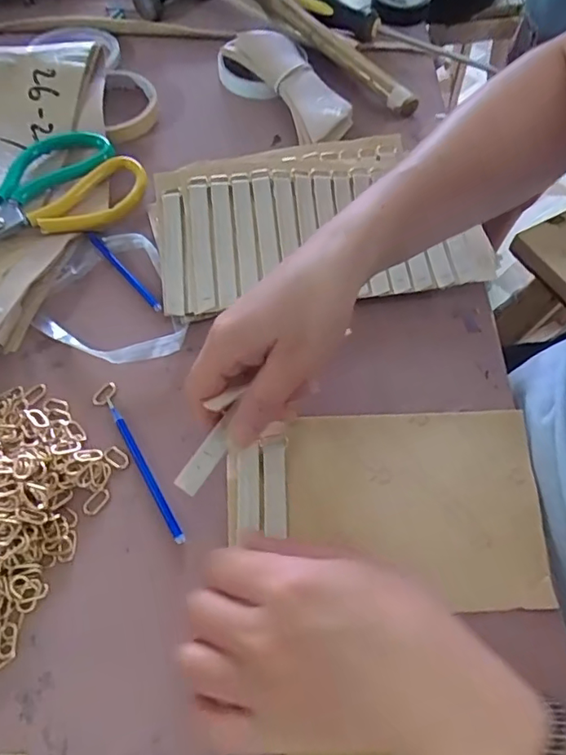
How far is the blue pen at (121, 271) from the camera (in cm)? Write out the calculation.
Edges: (89, 232), (159, 311)
Actual span parallel to the image plane ≈ 8.0 cm
Span in pixels = √((159 − 89)² + (311 − 232)²) = 106 px
Focal length ≈ 540 px
Depth = focal length × actual span ÷ span in pixels = 540 × 8.0 ÷ 106 = 40.8 cm
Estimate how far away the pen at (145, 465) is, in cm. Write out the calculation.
Edges: (107, 399), (183, 543)
Actual span parallel to the image plane ≈ 10.1 cm
Span in pixels = √((183 − 107)² + (543 − 399)²) = 163 px
Depth = focal length × actual span ÷ span in pixels = 540 × 10.1 ÷ 163 = 33.5 cm
